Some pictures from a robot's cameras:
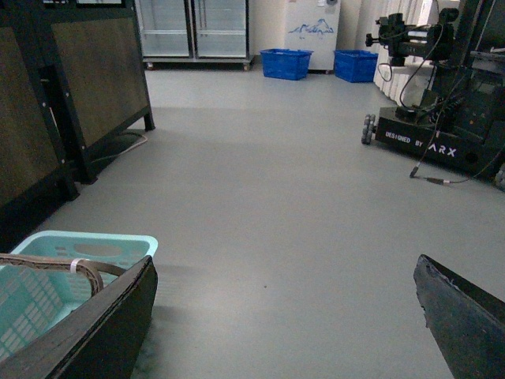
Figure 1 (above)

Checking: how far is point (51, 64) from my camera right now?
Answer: It's roughly 40.1 inches from the lens.
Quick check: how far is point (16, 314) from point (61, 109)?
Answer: Straight line: 29.8 inches.
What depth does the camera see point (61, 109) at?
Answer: The depth is 42.8 inches.
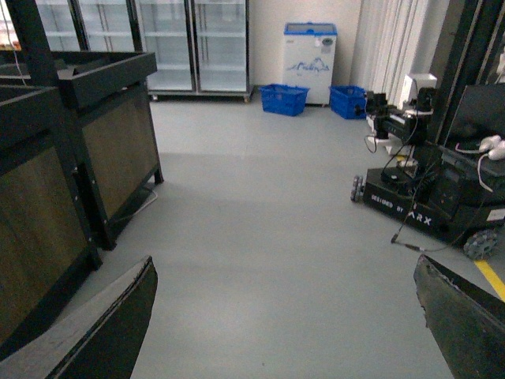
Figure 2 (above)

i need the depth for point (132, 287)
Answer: Depth: 3.3 inches.
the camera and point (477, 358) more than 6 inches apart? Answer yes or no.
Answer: No
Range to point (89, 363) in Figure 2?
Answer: That's 2.6 inches.
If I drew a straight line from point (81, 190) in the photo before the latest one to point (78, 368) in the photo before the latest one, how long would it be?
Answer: ~52.1 inches
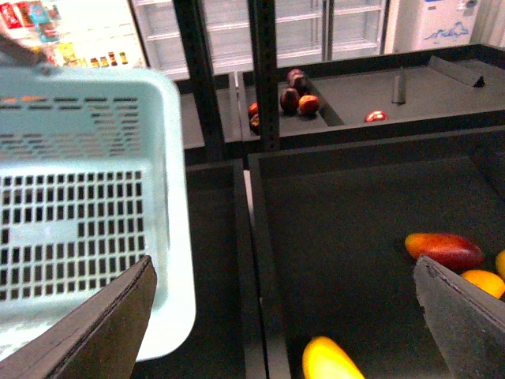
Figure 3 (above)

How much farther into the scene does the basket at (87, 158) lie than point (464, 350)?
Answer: By about 14.5 inches.
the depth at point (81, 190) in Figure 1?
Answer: Point (81, 190) in Figure 1 sits about 48.1 inches away.
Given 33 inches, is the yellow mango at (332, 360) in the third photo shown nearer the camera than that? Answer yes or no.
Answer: Yes
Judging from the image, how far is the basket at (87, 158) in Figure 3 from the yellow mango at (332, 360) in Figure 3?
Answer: About 17.1 inches, straight-line.
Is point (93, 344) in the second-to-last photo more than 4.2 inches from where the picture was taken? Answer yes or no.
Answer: No
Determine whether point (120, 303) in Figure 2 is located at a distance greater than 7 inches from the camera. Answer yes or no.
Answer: No
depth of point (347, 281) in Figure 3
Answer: Roughly 22.2 inches.
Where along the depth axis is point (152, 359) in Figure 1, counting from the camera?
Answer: 24.5 inches or so.
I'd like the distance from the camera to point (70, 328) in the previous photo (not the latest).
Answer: About 2.7 inches.
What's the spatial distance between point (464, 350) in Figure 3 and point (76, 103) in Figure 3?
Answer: That's roughly 15.1 inches.
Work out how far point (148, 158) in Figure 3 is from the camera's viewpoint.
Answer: I'd say 18.1 inches.
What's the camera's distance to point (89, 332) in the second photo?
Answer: About 2.6 inches.
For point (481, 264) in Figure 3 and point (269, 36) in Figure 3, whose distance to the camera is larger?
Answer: I think point (269, 36) in Figure 3.
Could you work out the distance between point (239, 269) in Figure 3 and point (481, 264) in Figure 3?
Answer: It comes to 16.7 inches.
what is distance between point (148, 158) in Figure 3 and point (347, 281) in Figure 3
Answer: 15.6 inches or so.
